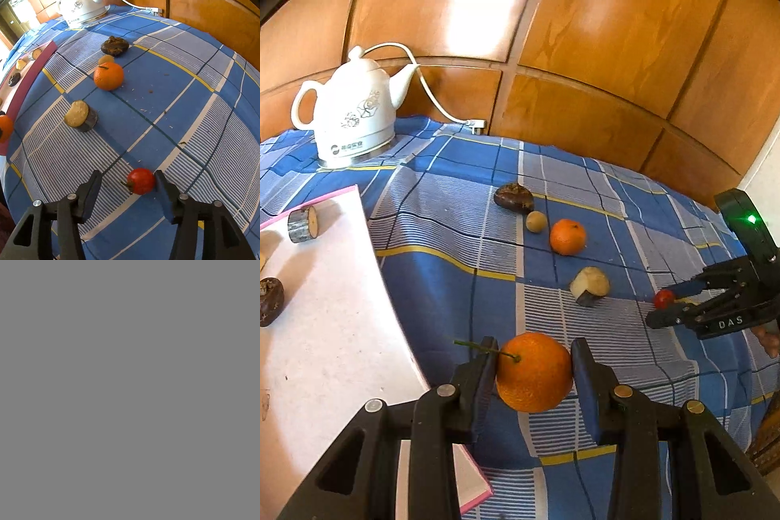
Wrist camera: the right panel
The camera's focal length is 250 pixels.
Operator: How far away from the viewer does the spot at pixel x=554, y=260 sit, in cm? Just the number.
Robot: 26.0
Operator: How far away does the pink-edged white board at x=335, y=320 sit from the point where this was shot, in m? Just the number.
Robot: 0.150
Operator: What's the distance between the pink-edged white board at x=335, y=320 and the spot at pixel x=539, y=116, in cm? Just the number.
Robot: 51.7
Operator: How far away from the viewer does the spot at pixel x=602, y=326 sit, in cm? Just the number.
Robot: 21.3
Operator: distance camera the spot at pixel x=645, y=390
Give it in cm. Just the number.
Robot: 16.1
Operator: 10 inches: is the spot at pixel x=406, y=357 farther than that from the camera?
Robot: nope
